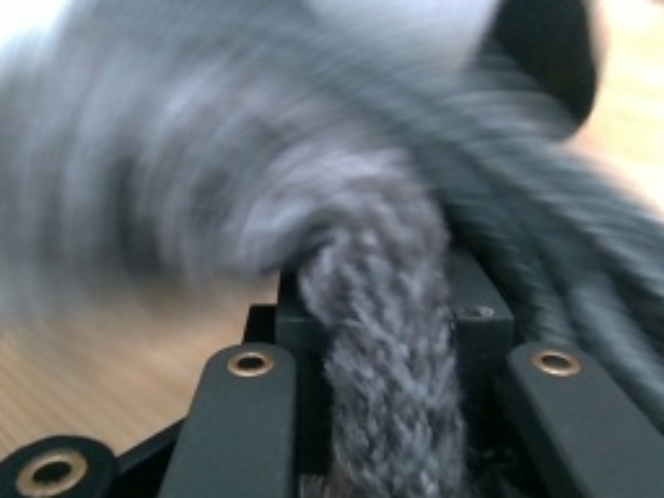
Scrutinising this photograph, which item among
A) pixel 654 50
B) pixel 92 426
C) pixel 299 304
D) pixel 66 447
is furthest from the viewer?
pixel 654 50

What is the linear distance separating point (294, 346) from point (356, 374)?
0.011 m

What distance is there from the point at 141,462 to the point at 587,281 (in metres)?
0.076

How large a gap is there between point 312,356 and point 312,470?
0.017 m

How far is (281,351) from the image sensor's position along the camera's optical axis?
77 millimetres

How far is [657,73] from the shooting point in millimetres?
303

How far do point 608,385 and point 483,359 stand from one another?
0.052 ft

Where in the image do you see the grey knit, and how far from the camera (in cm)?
[385,359], 7.3 cm

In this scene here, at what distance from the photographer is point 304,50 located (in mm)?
81

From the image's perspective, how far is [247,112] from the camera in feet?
0.272

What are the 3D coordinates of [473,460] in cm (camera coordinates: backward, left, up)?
(-7.7, -1.9, -2.9)

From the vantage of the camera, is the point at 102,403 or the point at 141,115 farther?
the point at 102,403

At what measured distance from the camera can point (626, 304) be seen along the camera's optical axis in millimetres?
98

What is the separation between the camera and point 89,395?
24.1cm

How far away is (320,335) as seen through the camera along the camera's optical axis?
0.080 meters

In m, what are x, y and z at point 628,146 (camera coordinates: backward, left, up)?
(-0.274, -0.144, 0.050)

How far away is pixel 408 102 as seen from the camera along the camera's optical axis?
0.084m

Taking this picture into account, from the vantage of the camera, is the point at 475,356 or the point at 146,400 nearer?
the point at 475,356
